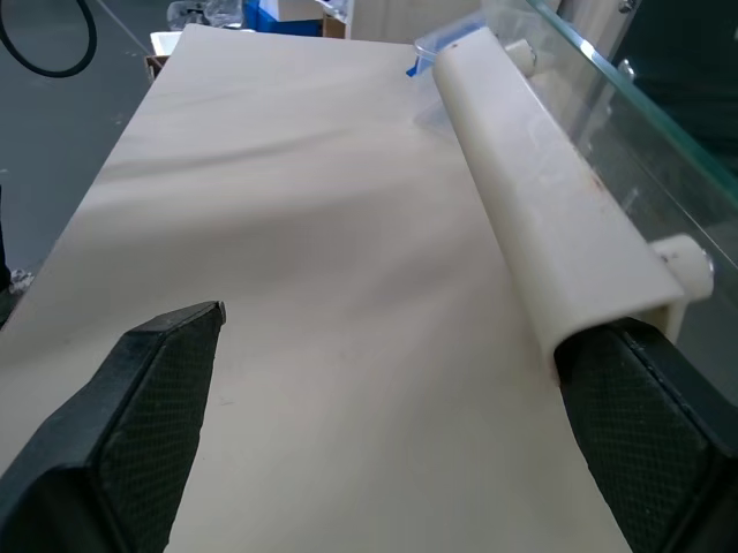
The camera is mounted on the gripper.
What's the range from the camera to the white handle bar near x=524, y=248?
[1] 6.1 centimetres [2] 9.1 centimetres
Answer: [2]
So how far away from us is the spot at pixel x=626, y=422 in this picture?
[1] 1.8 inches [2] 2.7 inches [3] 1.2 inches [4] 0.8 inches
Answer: [2]
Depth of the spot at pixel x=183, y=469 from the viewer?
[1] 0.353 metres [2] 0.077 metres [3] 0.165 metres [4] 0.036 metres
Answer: [2]
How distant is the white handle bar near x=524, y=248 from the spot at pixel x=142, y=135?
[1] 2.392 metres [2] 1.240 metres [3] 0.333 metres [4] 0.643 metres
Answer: [3]
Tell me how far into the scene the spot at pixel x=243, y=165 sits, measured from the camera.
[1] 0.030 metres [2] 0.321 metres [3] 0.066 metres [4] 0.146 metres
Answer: [2]
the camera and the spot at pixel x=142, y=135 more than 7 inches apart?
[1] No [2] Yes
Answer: [2]
